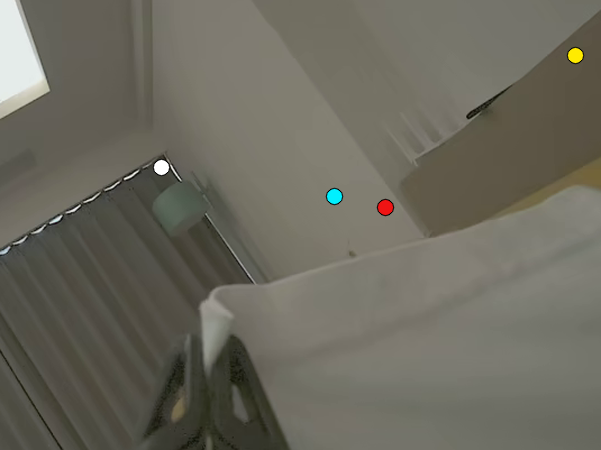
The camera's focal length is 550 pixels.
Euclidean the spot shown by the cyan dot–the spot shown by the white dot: 6.1ft
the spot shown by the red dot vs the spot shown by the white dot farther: the spot shown by the white dot
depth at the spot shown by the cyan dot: 6.8ft
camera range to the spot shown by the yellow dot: 3.7ft
